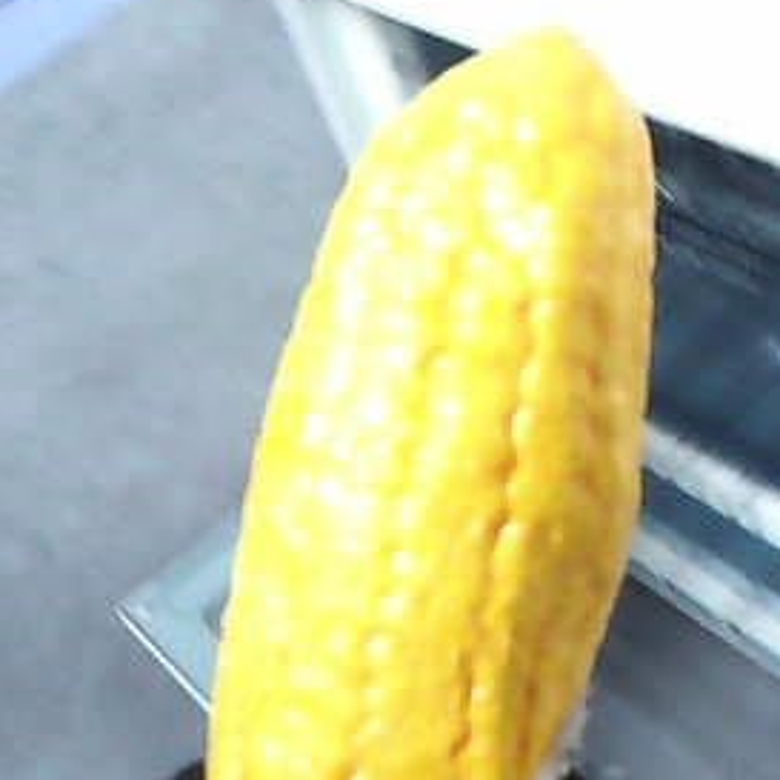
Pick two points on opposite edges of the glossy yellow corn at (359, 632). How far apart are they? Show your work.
True size: about 3.4 cm
Edges: (226, 607), (588, 676)
Apparent size = sqrt((588 - 226)^2 + (676 - 607)^2) = 369 px
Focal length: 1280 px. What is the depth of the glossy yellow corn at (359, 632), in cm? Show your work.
Distance = focal length * true size / apparent size = 1280 * 3.4 / 369 = 11.8 cm
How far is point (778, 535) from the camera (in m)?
0.407
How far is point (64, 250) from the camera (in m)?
0.693
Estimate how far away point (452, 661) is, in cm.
11.0
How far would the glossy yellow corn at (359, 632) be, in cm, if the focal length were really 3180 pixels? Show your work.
Distance = focal length * true size / apparent size = 3180 * 3.4 / 369 = 29.3 cm
